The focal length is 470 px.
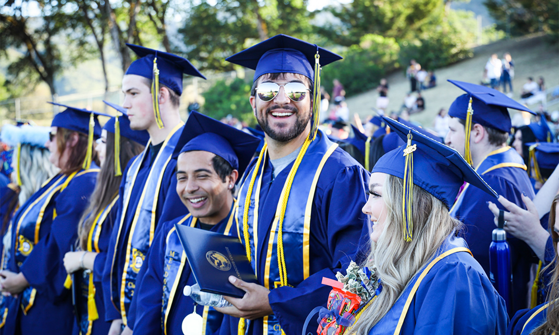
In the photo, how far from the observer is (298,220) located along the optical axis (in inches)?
90.6

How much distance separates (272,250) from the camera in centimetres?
233

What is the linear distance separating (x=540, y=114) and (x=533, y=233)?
3157mm

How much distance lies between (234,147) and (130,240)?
98 centimetres

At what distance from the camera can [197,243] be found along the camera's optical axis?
91.9 inches

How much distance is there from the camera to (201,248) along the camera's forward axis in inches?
91.4

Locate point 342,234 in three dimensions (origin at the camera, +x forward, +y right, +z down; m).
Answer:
(2.23, 0.30, 0.32)

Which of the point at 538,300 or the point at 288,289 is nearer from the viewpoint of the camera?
the point at 288,289

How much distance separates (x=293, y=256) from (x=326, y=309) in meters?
0.37

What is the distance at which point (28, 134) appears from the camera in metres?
4.60

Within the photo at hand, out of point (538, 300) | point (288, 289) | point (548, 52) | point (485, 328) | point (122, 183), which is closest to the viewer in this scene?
point (485, 328)

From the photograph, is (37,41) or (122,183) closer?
(122,183)

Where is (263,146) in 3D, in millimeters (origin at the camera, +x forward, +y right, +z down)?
(2686, -90, -120)

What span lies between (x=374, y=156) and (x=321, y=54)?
5.21ft

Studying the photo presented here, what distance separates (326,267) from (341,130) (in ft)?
17.5

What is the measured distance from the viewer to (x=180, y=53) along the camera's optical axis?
29.4 metres

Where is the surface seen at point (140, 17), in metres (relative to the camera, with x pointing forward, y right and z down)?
(27.20, -8.12, -8.76)

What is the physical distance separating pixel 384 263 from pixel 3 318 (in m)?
3.85

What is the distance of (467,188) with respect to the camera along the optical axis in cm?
299

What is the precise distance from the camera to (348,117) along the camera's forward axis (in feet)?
73.8

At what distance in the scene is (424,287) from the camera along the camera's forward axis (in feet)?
5.45

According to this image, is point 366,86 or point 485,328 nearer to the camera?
point 485,328

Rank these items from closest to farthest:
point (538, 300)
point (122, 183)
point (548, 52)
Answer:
point (538, 300), point (122, 183), point (548, 52)
